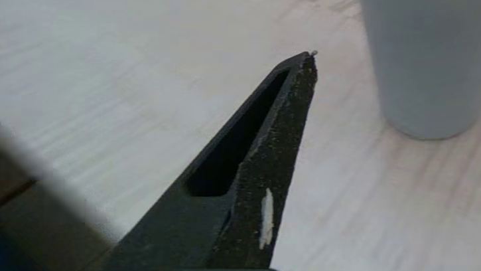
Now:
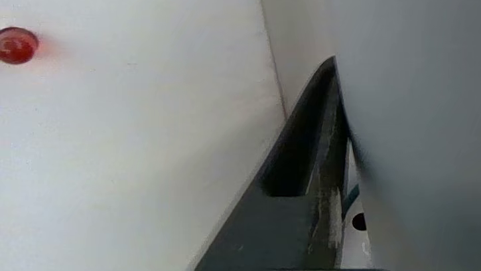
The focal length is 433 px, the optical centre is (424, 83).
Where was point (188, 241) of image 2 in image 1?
out of view
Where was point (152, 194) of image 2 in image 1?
out of view
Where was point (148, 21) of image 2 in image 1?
out of view
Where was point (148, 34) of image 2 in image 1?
out of view
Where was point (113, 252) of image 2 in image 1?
out of view
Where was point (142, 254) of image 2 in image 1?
out of view
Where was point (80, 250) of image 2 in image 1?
out of view
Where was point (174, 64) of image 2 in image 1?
out of view
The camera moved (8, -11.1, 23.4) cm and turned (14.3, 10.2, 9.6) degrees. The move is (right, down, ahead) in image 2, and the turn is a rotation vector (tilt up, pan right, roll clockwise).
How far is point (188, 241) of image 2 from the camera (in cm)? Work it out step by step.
Match in image 1: out of view, so can't triangulate
Depth by eye: about 12.1 cm
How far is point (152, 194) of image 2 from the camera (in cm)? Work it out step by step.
Match in image 1: out of view, so can't triangulate
Depth by eye: about 11.1 cm
